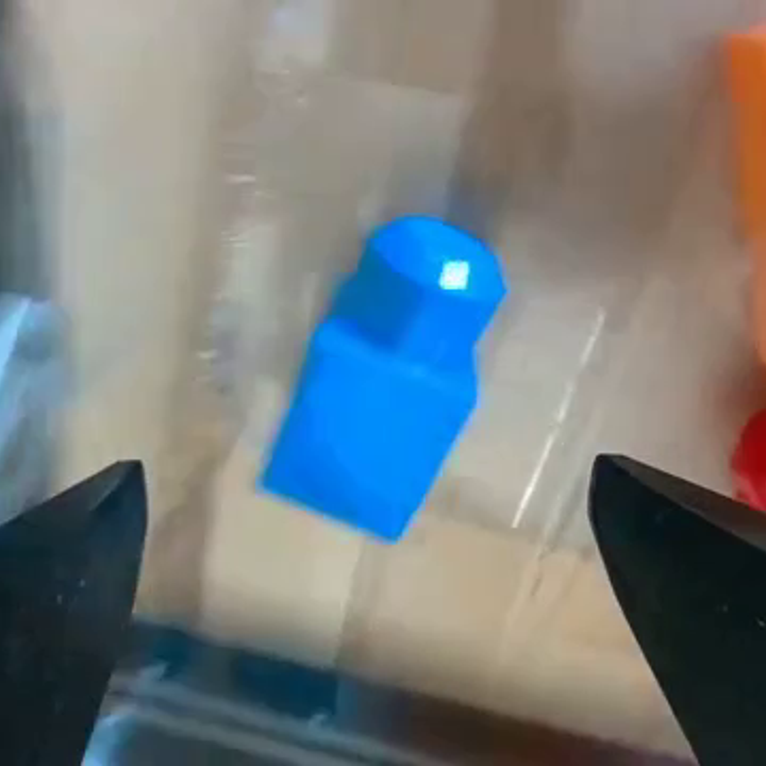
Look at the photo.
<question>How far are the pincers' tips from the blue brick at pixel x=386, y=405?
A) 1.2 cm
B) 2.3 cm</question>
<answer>B</answer>
